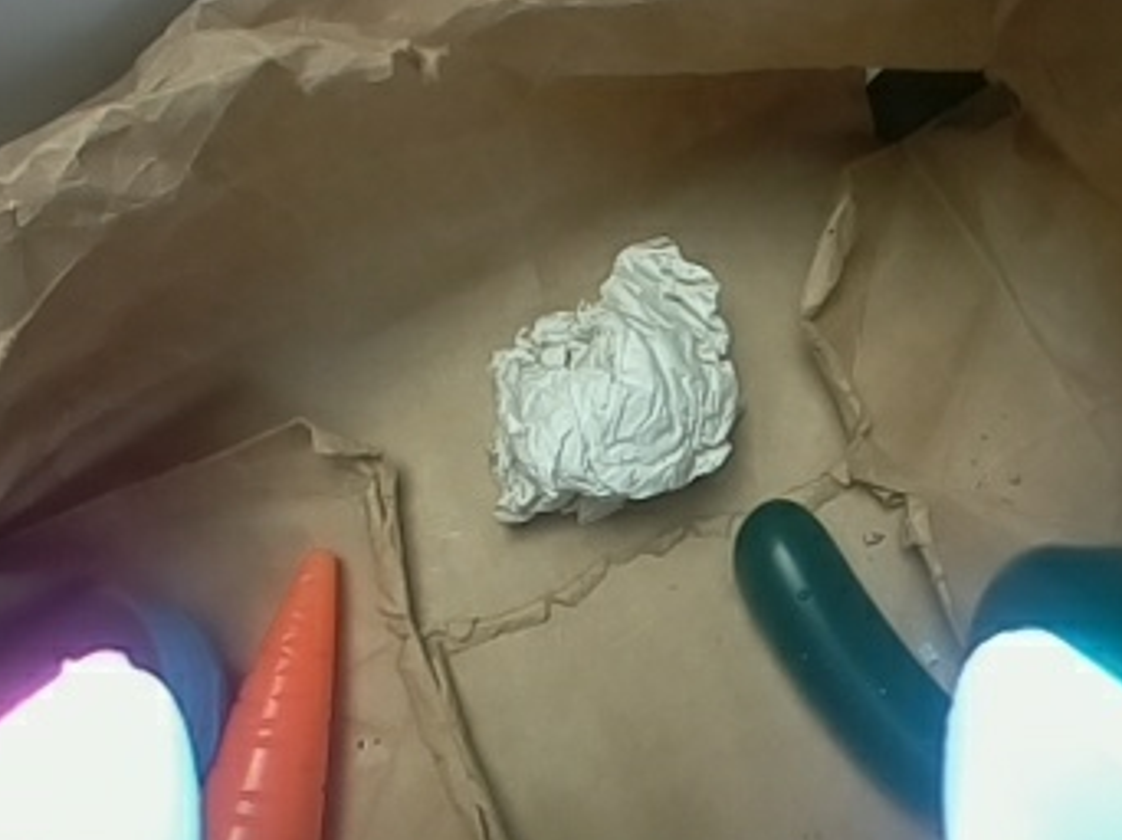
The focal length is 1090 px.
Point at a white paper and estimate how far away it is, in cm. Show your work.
Location: (618, 382)
Edge pixels: (497, 400), (733, 361)
Size in the image = √((733 - 497)² + (400 - 361)²) = 239 px
Physical size ≈ 4.8 cm
Depth = focal length × physical size / size in the image = 1090 × 4.8 / 239 = 21.9 cm
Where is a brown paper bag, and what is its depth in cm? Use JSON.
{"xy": [1100, 319], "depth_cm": 23.4}
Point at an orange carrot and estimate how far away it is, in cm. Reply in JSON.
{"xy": [270, 812], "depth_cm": 19.9}
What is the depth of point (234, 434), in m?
0.239
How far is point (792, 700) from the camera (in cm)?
22.2
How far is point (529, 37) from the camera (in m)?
0.191
